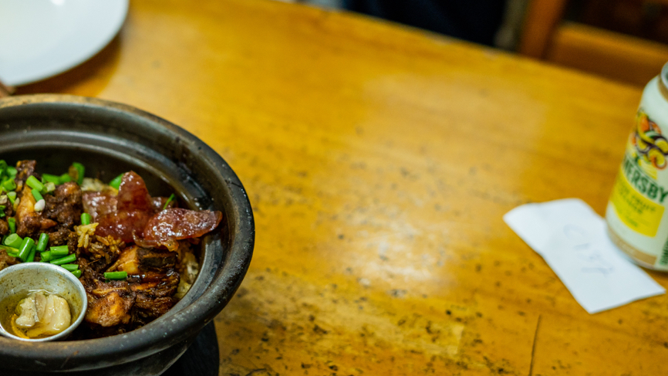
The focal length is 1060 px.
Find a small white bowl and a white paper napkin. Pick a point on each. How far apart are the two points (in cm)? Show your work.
Small white bowl: at (34, 282), depth ≈ 49.2 cm
White paper napkin: at (581, 253), depth ≈ 60.2 cm
Gap across the image ≈ 29.6 cm
Depth gap = 60.2 - 49.2 = 11.0 cm
Total distance = √(gap across the image² + depth gap²) = √(29.6² + 11.0²) = 31.6 cm
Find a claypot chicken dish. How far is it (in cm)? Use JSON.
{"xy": [61, 234], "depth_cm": 51.5}
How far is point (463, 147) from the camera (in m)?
0.673
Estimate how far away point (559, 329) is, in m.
0.564
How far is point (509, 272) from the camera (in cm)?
59.4
